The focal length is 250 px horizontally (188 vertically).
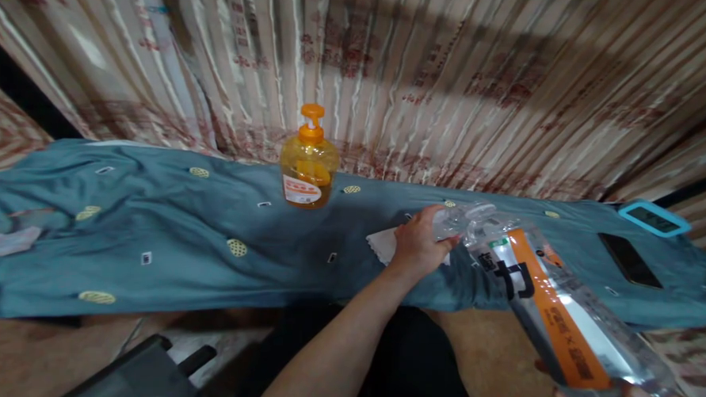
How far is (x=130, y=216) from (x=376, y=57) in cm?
80.8

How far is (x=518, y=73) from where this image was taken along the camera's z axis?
2.393 ft

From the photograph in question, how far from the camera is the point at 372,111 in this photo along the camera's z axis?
921 mm

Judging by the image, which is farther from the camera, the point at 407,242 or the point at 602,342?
the point at 407,242

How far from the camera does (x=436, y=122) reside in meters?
0.96

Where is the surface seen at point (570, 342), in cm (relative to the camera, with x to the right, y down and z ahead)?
(18.0, 15.7, 20.7)

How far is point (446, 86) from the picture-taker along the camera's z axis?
2.649 ft

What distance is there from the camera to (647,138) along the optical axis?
87.6cm

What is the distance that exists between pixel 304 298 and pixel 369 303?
0.553ft

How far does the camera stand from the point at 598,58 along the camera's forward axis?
0.66 m

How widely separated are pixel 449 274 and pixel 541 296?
247mm

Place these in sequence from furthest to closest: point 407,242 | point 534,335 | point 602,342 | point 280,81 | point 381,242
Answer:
point 280,81, point 381,242, point 407,242, point 534,335, point 602,342

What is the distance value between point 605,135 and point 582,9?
68.0 centimetres

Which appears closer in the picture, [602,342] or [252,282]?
[602,342]

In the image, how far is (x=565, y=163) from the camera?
1049mm

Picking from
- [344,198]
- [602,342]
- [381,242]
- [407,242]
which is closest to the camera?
[602,342]

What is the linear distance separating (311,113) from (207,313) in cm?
80.4

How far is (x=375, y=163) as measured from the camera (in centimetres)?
109.1

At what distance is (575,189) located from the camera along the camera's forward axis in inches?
43.77

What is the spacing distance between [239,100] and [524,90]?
1012mm

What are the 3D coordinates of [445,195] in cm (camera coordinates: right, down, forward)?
(23.6, -1.1, 62.0)

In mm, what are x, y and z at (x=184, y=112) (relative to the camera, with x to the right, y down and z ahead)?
(-626, -433, 1002)
